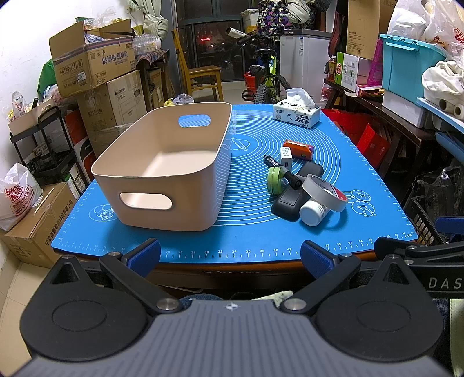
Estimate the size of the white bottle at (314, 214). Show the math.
True size ≈ 3.6 cm
Endpoints: (303, 205), (322, 220)
Apparent size = √((322 - 303)² + (220 - 205)²) = 24 px
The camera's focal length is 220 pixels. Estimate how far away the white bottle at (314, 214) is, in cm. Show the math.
Distance from the camera = focal length · true size / apparent size = 220 · 3.6 / 24 = 33.0 cm
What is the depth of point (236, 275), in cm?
28.1
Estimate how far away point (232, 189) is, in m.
0.406
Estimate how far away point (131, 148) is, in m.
0.401
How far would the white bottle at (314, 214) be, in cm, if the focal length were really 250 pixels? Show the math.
Distance from the camera = focal length · true size / apparent size = 250 · 3.6 / 24 = 37.5 cm
